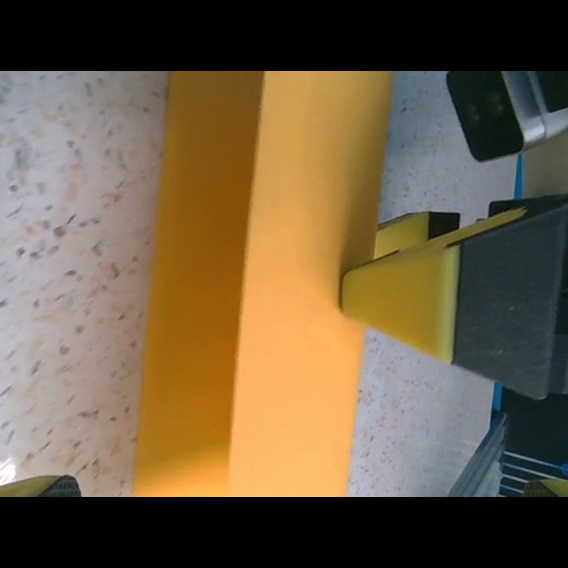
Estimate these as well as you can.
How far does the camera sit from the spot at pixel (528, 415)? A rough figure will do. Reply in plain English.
The estimated depth of the spot at pixel (528, 415) from the camera is 69 cm.
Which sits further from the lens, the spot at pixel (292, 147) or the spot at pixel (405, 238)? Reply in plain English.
Seen from the camera, of the spot at pixel (405, 238) and the spot at pixel (292, 147) the further one is the spot at pixel (405, 238).
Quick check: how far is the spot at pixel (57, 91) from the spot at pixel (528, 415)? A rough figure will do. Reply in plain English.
Measured point to point, the spot at pixel (57, 91) and the spot at pixel (528, 415) are 71 cm apart.
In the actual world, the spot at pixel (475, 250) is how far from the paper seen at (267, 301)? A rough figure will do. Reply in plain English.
A straight line from the spot at pixel (475, 250) to the paper seen at (267, 301) would be 6 cm long.
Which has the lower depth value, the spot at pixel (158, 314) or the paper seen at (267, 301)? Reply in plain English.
Comparing the spot at pixel (158, 314) with the paper seen at (267, 301), the nearer to the camera is the paper seen at (267, 301).
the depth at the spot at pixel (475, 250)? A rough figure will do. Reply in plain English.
Measured from the camera, the spot at pixel (475, 250) is 15 cm away.
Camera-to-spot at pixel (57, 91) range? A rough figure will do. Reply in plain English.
The depth of the spot at pixel (57, 91) is 14 cm.
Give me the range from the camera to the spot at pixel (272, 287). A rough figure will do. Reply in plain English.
The picture puts the spot at pixel (272, 287) at a depth of 15 cm.
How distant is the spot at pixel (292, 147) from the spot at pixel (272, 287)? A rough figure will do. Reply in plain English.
Between the spot at pixel (272, 287) and the spot at pixel (292, 147), the distance is 4 cm.
